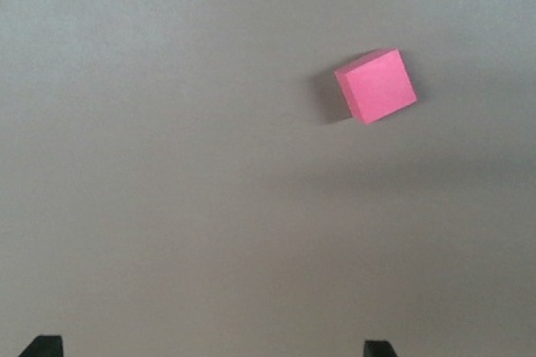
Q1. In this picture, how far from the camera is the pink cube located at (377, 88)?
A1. Depth: 52.8 cm.

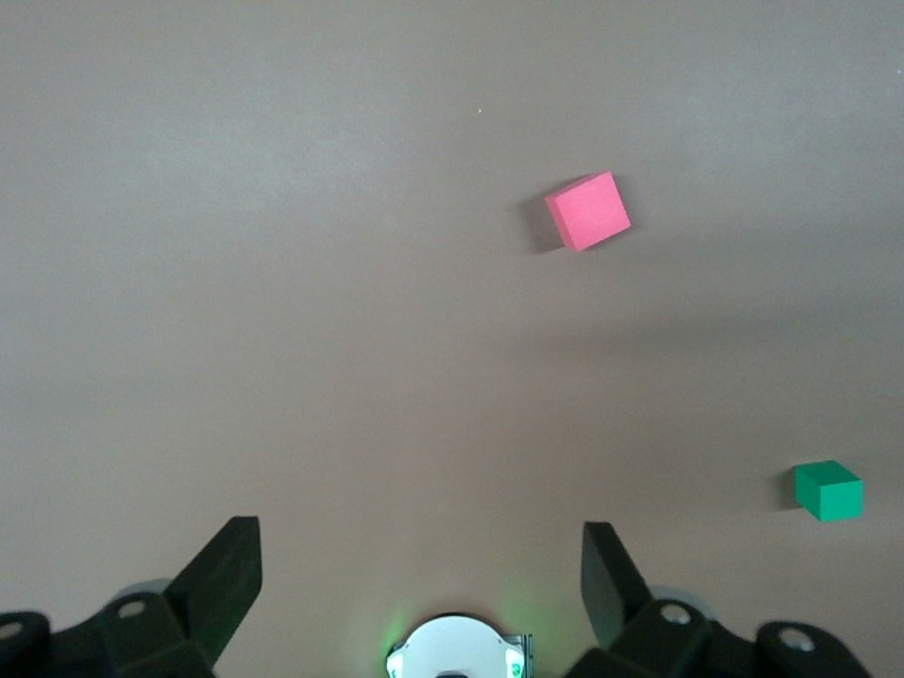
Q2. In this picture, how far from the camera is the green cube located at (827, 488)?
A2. Depth: 63.3 cm.

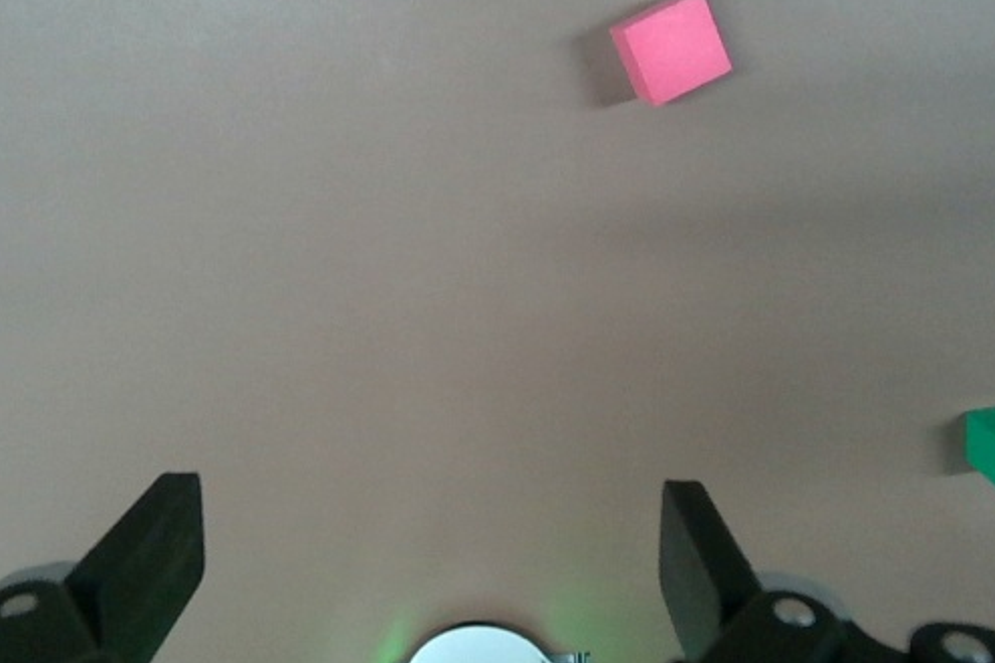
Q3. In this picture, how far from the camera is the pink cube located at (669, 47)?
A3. Depth: 54.0 cm.

